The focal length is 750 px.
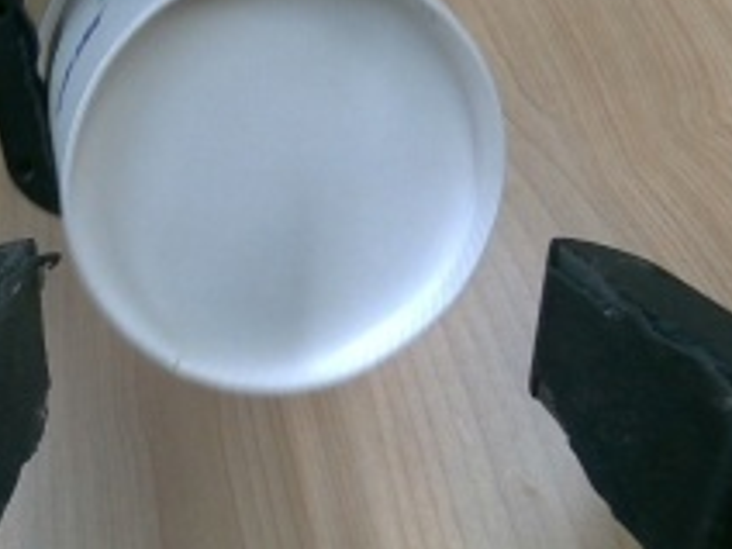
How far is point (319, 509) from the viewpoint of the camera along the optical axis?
0.19m

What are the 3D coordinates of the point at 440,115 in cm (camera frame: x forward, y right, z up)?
(9.9, 0.9, 2.0)

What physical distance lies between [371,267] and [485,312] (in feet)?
0.39

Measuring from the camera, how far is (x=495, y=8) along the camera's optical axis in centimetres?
28.0

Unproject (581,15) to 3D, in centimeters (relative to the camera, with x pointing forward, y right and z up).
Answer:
(27.6, 7.4, 9.1)

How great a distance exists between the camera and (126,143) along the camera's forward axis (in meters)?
0.09

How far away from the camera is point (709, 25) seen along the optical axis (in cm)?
27.2

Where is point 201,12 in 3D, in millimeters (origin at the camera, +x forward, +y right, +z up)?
(85, -19, 31)

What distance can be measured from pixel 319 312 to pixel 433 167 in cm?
2.4

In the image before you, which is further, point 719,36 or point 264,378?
point 719,36

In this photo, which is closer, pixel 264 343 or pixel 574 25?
pixel 264 343

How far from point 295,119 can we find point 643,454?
0.05 meters

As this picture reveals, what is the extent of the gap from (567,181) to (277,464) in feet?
0.40

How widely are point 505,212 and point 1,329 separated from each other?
178mm

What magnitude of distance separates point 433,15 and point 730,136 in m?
0.18

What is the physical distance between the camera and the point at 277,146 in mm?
94

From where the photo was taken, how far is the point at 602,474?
92mm

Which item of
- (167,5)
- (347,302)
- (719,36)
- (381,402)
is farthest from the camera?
(719,36)

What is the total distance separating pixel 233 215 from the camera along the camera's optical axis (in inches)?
3.74

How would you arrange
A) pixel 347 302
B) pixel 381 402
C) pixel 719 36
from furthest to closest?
pixel 719 36
pixel 381 402
pixel 347 302

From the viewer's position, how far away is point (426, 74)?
0.10 m

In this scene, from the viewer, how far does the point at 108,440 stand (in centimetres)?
19.7

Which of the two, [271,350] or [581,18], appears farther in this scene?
[581,18]
